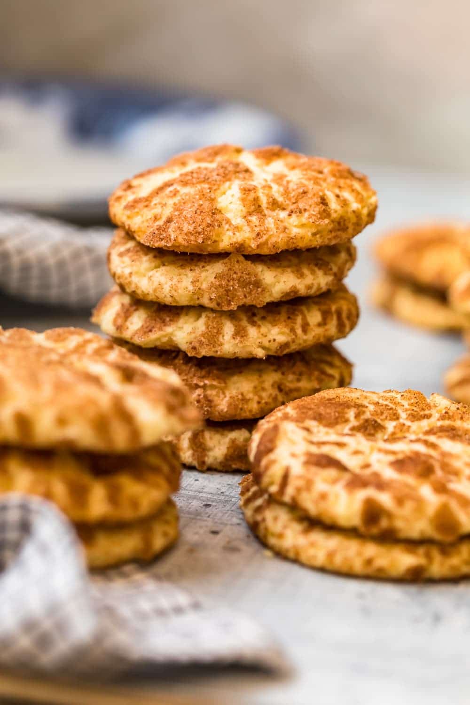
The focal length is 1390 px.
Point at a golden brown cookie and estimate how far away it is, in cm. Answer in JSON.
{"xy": [244, 201], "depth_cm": 38.7}
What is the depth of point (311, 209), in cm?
38.6
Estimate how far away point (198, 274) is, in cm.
38.8
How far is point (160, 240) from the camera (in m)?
0.385
